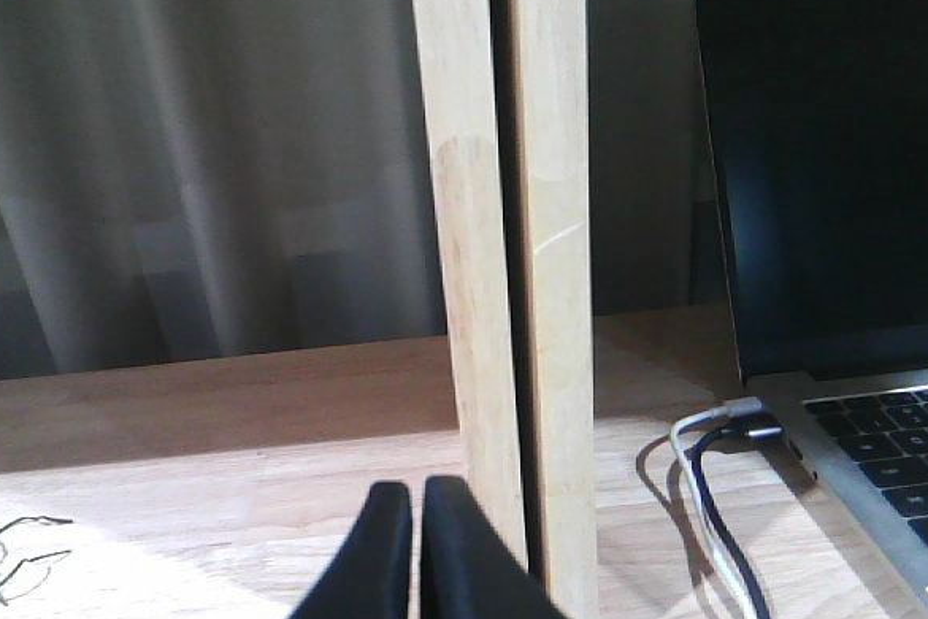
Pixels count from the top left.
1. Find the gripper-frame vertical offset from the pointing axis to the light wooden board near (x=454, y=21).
Shift 3 in up.
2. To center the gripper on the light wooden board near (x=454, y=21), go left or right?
For the light wooden board near (x=454, y=21), it's right.
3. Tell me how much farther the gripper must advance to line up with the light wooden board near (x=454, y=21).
About 4 in.
